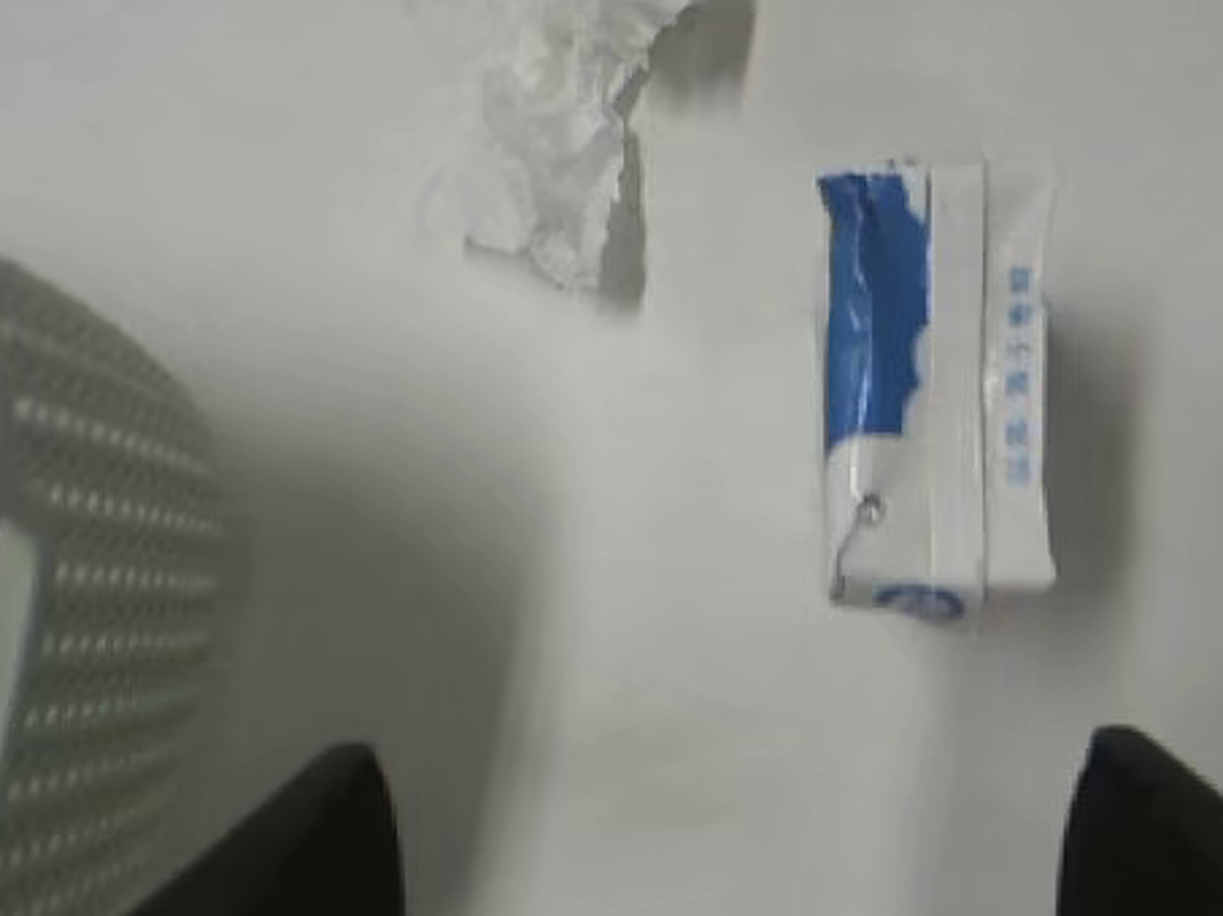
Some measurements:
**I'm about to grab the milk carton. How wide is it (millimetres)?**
~29 millimetres

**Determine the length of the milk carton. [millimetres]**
~61 millimetres

